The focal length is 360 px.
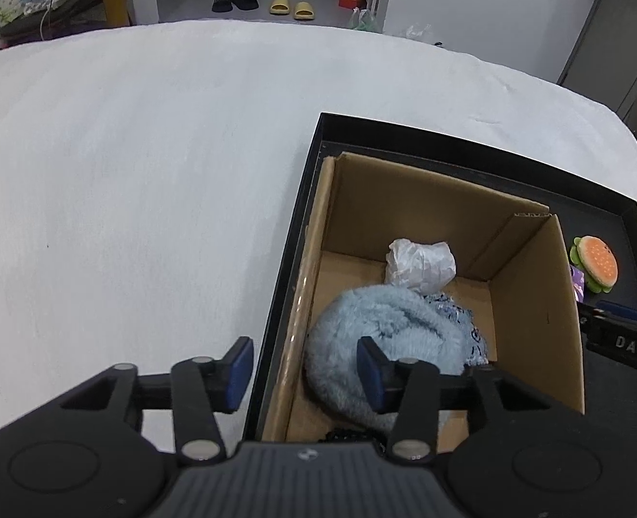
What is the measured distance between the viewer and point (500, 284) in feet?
0.84

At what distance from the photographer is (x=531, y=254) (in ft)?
0.72

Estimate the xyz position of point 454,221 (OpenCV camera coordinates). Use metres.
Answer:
(0.091, -0.025, 0.230)

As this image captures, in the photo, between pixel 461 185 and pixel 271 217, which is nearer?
pixel 461 185

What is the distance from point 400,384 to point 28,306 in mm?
308

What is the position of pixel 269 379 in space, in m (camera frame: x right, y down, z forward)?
(-0.031, 0.078, 0.223)

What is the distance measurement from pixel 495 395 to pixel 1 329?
1.167ft

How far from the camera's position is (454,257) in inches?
10.16

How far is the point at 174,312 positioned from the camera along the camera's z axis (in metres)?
0.25

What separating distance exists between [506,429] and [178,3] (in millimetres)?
2513

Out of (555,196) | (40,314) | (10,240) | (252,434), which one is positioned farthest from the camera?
(555,196)

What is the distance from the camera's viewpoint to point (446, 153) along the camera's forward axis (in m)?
0.35

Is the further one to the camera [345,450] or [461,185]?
[461,185]

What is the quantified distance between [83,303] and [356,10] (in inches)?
67.59

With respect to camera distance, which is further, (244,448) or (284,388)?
(284,388)

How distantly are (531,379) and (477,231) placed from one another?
0.11 meters

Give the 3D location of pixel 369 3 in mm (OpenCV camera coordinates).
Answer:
(279, -1332, 1523)

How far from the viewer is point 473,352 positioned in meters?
0.22

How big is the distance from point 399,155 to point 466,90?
24.9 centimetres

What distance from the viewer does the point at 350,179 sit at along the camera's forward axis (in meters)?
0.22

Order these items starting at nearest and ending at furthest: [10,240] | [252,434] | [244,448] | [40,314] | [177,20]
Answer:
1. [244,448]
2. [252,434]
3. [40,314]
4. [10,240]
5. [177,20]

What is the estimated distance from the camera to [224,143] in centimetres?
36.1

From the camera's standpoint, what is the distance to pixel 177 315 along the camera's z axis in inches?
9.95
